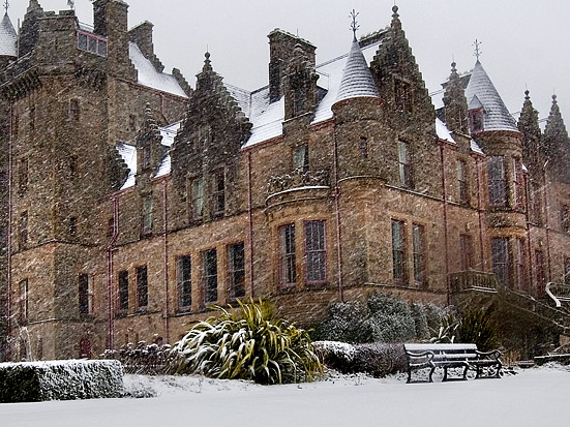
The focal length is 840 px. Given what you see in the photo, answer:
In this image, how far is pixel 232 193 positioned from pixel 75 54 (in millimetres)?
13214

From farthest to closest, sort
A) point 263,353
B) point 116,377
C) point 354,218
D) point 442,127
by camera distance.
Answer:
point 442,127 > point 354,218 > point 263,353 > point 116,377

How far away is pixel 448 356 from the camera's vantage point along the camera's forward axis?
17501mm

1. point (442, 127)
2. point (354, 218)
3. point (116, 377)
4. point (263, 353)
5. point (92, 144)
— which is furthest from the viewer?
point (92, 144)

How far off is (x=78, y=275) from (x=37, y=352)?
13.5 ft

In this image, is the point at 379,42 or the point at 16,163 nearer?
the point at 379,42

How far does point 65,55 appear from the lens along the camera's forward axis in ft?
135

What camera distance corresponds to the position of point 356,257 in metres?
29.0

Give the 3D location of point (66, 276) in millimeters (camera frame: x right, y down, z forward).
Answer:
(-10471, 3027, 39587)

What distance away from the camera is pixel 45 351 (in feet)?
127

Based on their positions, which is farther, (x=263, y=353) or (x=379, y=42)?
(x=379, y=42)

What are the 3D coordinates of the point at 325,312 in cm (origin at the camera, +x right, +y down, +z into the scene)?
(139, 345, 2912)

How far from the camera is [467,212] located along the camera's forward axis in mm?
34034

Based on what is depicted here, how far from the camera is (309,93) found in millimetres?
32224

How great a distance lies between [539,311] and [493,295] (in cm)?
236

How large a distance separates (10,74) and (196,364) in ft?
104

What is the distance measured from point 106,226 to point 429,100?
1697cm

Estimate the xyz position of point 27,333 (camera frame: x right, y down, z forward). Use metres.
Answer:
(-12.62, 5.88, 40.29)

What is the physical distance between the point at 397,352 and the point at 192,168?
18.8 meters

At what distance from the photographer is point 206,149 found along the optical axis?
117ft

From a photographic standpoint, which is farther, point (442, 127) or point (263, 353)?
point (442, 127)

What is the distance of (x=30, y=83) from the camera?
4194cm

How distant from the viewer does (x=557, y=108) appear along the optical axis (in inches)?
1665
